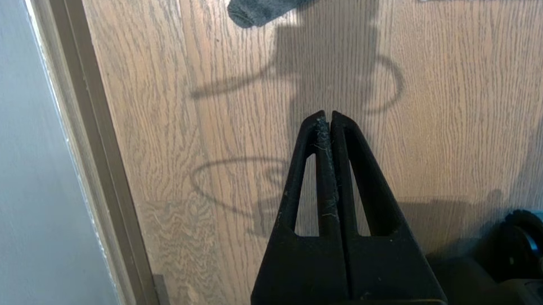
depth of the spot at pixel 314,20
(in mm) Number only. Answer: 439
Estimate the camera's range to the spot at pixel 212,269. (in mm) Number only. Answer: 619
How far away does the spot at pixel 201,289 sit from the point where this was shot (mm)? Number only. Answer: 639
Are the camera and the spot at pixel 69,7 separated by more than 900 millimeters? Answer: No.
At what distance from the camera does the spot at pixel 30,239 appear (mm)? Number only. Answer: 396
